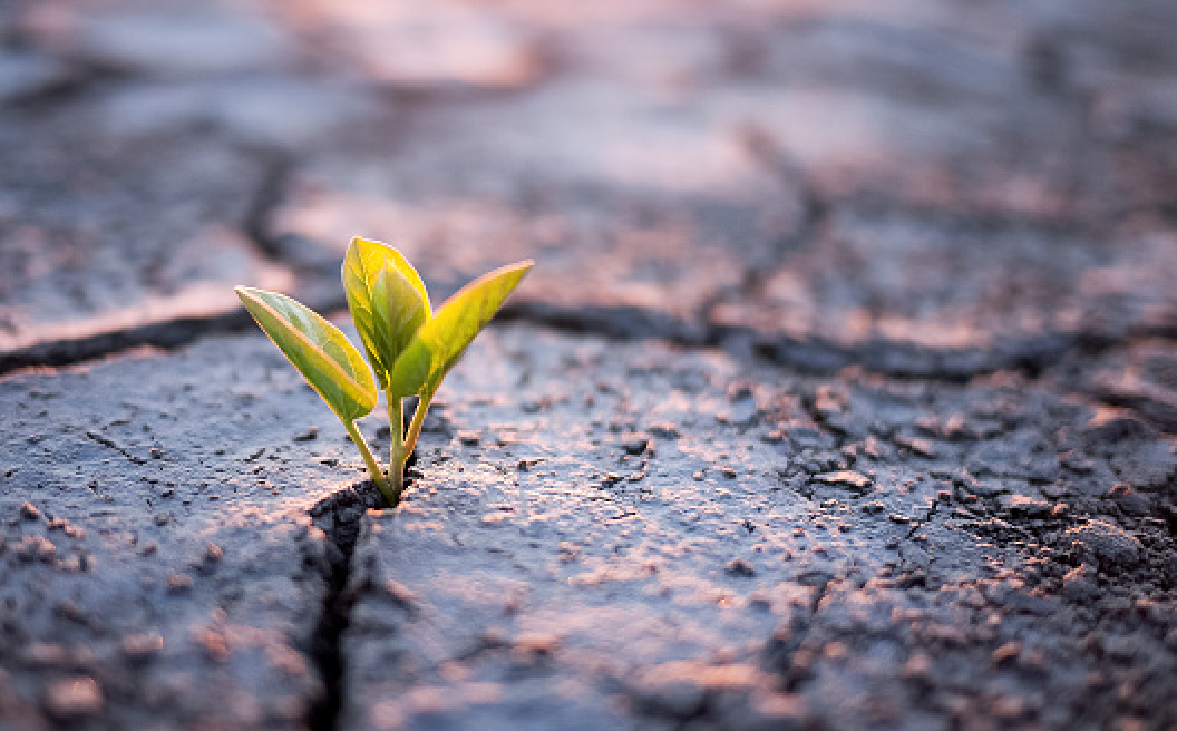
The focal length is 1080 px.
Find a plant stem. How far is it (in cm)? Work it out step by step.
Location: (397, 444)
Edge pixels: (391, 391), (397, 500)
Size in the image = √((397 - 391)² + (500 - 391)²) = 109 px
Physical size ≈ 2.4 cm
Distance = focal length × physical size / size in the image = 1080 × 2.4 / 109 = 23.8 cm
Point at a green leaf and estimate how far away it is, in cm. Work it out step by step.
Location: (384, 301)
Edge pixels: (373, 241), (386, 386)
Size in the image = √((386 - 373)² + (386 - 241)²) = 146 px
Physical size ≈ 3.0 cm
Distance = focal length × physical size / size in the image = 1080 × 3.0 / 146 = 22.2 cm
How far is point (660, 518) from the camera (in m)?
0.242
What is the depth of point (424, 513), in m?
0.235
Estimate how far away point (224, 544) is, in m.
0.222
